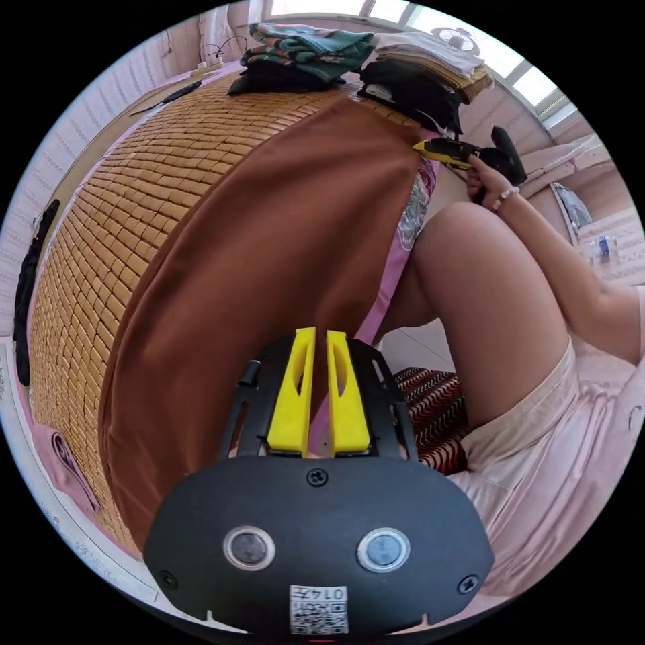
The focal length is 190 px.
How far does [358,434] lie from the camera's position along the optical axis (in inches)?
2.52

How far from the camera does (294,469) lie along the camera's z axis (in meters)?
0.047

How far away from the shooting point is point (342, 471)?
0.047 meters

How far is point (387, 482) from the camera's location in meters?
0.043

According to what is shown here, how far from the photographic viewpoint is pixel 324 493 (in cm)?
4.2

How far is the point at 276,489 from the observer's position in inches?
1.65

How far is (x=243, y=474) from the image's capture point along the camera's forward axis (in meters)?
0.045
